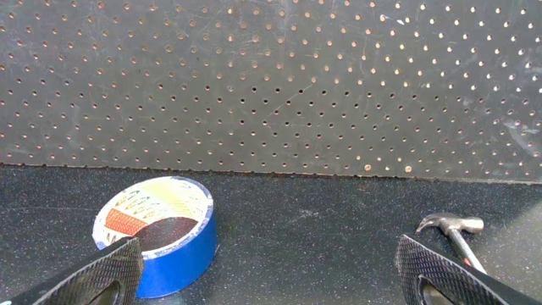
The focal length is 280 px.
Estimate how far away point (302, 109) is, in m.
0.312
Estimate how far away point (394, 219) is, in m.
0.293
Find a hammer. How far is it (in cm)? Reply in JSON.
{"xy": [449, 221], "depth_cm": 27.2}
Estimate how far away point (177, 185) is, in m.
0.241
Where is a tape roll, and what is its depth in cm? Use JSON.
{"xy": [158, 212], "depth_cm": 27.0}
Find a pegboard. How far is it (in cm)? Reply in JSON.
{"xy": [373, 88], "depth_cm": 30.3}
